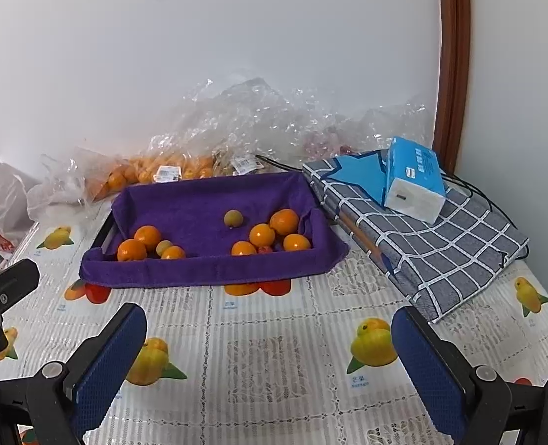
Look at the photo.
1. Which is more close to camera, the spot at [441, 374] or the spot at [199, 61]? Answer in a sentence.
Between the spot at [441, 374] and the spot at [199, 61], the one more in the foreground is the spot at [441, 374].
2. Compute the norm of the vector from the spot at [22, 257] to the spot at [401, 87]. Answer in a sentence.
Measured point to point, the spot at [22, 257] and the spot at [401, 87] are 34.5 inches apart.
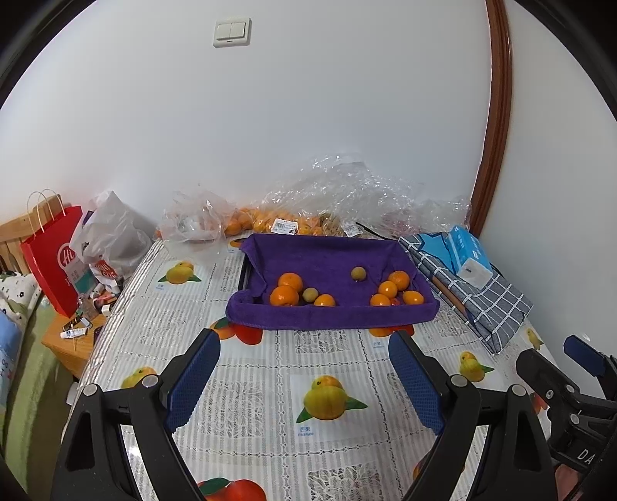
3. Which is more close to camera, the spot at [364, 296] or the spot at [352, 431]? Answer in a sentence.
Between the spot at [364, 296] and the spot at [352, 431], the one more in the foreground is the spot at [352, 431].
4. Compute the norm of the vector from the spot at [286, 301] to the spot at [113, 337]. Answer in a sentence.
Measured point to point, the spot at [286, 301] and the spot at [113, 337] are 11.5 inches apart.
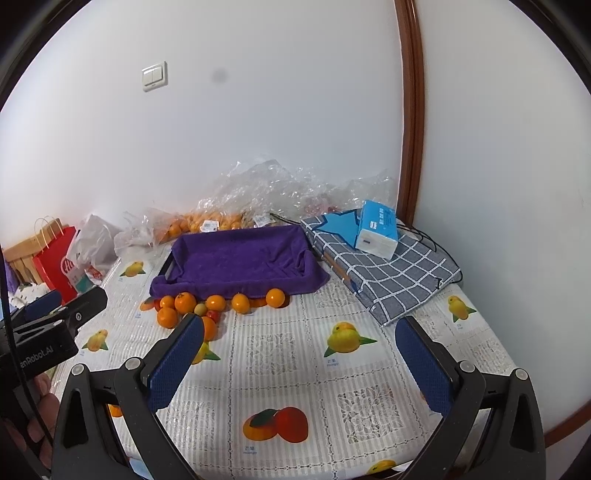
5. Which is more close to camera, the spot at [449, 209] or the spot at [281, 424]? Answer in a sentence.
Between the spot at [449, 209] and the spot at [281, 424], the one more in the foreground is the spot at [281, 424].
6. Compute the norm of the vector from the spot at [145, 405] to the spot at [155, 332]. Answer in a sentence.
Measured point to point, the spot at [145, 405] and the spot at [155, 332] are 15.1 inches apart.
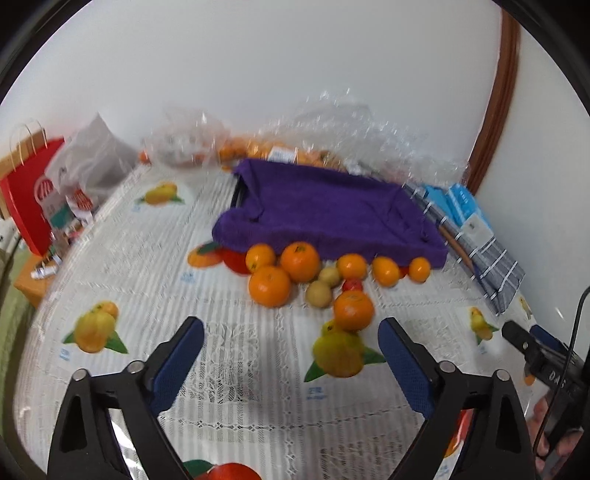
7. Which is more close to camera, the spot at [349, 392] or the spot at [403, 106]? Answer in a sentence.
Between the spot at [349, 392] and the spot at [403, 106], the one more in the foreground is the spot at [349, 392].
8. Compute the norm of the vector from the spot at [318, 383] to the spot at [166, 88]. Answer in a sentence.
Measured point to point, the spot at [318, 383] and the spot at [166, 88] are 25.6 inches apart.
